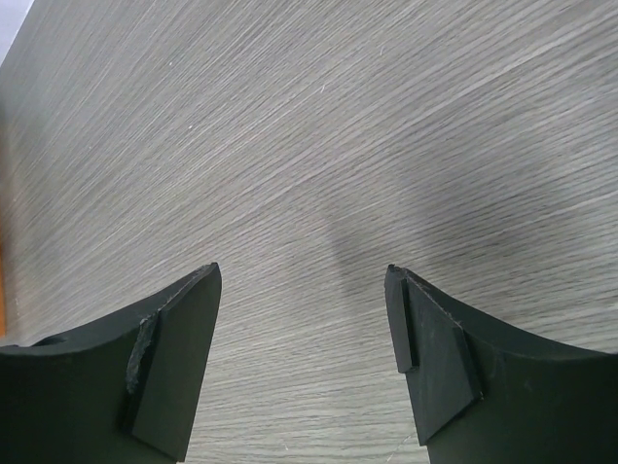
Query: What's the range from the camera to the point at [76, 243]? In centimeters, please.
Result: 41.3
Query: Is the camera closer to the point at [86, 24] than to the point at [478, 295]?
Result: no
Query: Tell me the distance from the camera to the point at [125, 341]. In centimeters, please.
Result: 7.6
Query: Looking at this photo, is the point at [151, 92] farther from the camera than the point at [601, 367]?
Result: yes
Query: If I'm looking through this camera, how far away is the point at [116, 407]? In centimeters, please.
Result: 7.3
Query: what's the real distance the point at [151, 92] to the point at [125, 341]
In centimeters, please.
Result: 30.5
